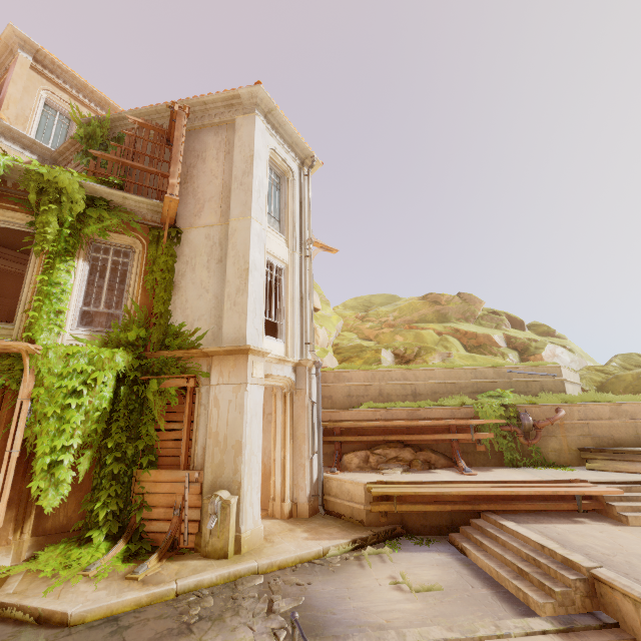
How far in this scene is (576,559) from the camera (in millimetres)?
5410

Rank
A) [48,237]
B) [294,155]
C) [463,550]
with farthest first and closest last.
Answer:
[294,155]
[48,237]
[463,550]

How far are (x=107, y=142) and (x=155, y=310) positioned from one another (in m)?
6.77

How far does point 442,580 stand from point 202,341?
295 inches

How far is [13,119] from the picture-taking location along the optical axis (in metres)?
11.8

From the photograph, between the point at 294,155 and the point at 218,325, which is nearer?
the point at 218,325

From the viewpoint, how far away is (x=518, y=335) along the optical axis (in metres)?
22.0

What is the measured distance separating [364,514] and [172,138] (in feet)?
41.3

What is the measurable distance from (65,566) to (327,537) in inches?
213

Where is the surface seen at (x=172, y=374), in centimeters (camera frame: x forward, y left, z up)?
(833, 384, -139)

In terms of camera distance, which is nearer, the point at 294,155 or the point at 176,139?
the point at 176,139

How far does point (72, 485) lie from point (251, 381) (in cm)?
483

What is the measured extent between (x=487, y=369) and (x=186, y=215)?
1257 centimetres

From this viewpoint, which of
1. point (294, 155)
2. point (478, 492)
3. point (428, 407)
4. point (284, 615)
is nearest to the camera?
point (284, 615)

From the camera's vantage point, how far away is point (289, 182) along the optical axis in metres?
12.2

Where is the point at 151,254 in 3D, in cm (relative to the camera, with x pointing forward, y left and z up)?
(945, 497, 193)

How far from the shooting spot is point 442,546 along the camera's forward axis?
753cm

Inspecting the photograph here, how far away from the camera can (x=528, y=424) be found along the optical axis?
10.5 m

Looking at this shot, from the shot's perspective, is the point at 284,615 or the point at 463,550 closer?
the point at 284,615

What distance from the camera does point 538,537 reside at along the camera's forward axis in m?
6.37

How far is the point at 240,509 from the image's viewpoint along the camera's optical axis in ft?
23.4

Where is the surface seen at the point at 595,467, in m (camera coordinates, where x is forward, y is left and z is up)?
(9.56, -8.20, -4.38)

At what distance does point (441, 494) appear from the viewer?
25.1 feet
